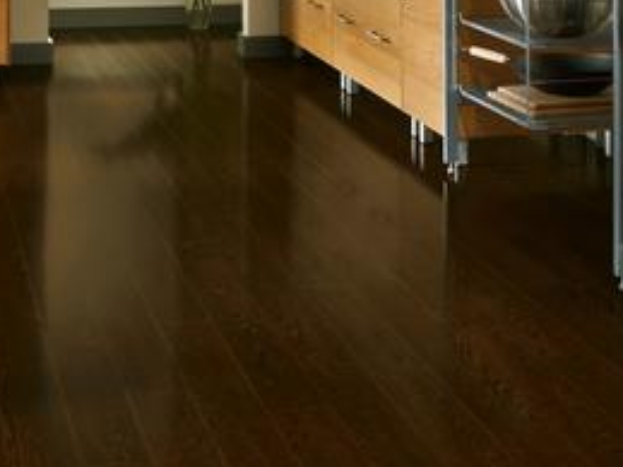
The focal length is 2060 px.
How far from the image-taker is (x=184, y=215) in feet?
19.2

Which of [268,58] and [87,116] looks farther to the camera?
[268,58]

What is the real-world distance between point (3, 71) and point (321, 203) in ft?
10.4

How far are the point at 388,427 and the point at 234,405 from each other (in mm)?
322

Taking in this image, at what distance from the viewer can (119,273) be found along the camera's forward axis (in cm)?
514

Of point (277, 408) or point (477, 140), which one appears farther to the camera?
point (477, 140)

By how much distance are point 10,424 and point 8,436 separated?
79mm

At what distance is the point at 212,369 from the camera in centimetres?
428

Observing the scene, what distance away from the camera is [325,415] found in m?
3.97

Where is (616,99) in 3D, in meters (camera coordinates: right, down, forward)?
(0.72, -0.32, 4.90)

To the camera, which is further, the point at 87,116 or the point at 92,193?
the point at 87,116

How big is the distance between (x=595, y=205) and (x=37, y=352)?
2185mm

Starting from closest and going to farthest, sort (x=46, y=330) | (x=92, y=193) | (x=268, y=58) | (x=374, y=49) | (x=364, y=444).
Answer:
(x=364, y=444)
(x=46, y=330)
(x=92, y=193)
(x=374, y=49)
(x=268, y=58)

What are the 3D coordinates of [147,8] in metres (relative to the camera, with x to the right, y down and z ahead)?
(-0.84, -1.16, 10.54)

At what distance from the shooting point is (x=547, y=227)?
5.75 m

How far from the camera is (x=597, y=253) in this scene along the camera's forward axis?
5.41 metres

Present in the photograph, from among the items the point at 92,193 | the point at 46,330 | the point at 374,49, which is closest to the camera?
the point at 46,330

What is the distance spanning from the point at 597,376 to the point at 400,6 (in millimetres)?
3054

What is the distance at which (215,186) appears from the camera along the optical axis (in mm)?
6284

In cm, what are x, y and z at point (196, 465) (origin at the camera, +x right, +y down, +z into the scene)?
(-20, 41, 364)

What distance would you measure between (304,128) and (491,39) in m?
1.08

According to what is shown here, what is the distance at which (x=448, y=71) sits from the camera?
6.50 metres

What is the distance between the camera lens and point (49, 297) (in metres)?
4.90
